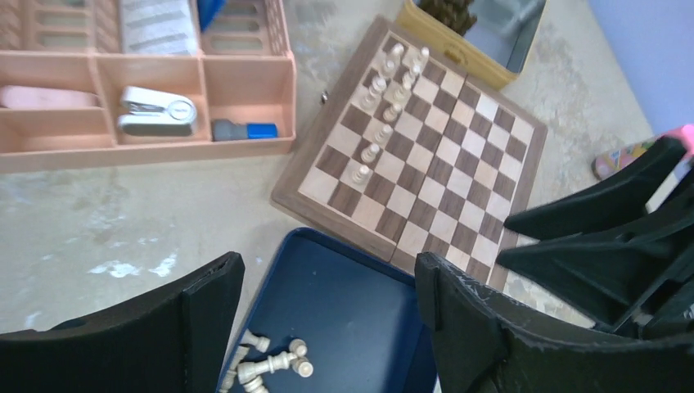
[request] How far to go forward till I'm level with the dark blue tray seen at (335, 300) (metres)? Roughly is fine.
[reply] 0.09 metres.
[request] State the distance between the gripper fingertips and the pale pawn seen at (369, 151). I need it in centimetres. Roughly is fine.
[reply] 24 centimetres.
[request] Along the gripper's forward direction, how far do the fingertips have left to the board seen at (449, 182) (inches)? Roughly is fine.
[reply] Close to 9 inches.
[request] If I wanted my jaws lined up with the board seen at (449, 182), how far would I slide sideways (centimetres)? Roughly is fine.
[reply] 13 centimetres right, approximately.
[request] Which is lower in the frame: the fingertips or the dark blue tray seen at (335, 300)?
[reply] The dark blue tray seen at (335, 300) is lower in the frame.
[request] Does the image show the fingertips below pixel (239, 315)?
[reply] No.
